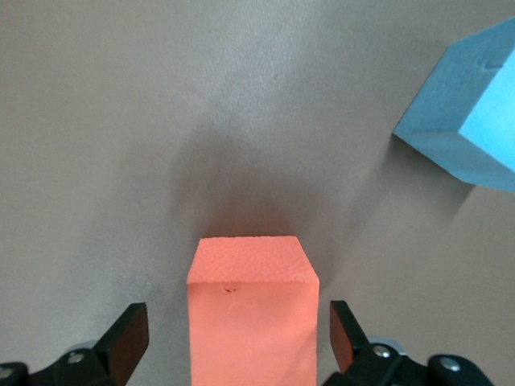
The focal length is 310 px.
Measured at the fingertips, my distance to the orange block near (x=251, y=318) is 2.6 centimetres.
